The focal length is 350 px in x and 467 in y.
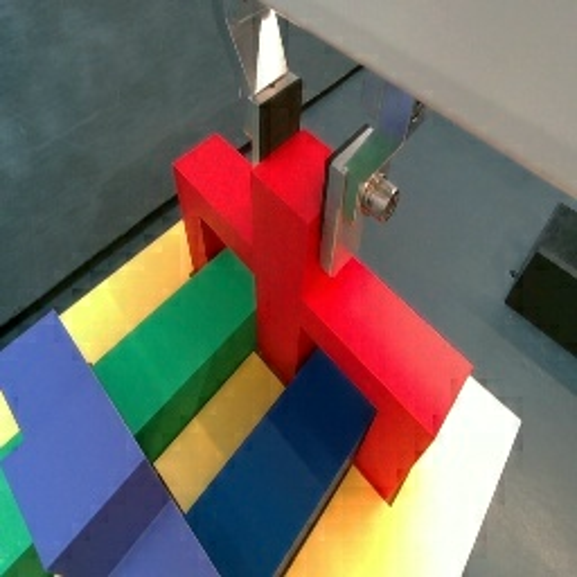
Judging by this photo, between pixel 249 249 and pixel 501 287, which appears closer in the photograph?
pixel 249 249

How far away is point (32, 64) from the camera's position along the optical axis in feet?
0.903

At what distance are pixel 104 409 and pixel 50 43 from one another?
0.280 meters

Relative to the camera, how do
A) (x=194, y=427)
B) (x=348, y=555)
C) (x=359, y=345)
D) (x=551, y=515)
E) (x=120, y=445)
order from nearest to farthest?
(x=120, y=445) < (x=359, y=345) < (x=348, y=555) < (x=194, y=427) < (x=551, y=515)

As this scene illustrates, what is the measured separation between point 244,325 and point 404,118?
11.9 cm

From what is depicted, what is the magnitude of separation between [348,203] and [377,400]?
0.059 m

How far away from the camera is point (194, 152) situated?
0.187m

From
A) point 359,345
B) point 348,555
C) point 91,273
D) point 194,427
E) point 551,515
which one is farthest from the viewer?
point 91,273

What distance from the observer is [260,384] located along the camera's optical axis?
19.8cm

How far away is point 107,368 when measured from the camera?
0.170 meters

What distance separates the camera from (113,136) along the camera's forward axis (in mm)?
309

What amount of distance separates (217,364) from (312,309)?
0.066 m

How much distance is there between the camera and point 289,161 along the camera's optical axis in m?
0.135

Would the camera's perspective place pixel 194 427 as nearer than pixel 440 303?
Yes

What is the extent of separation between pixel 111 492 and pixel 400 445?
0.104m

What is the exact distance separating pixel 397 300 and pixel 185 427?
0.119 metres

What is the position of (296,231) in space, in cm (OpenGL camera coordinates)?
(0.5, 1.6, -12.7)

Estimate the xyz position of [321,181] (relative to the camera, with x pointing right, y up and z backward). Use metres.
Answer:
(0.015, 0.030, -0.130)

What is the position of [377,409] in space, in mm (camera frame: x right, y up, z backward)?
(38, -35, -139)

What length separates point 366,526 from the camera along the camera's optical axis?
16.6 centimetres

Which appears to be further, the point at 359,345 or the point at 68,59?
the point at 68,59

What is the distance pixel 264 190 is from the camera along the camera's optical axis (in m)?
0.131

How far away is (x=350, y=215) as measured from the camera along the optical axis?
4.58 inches
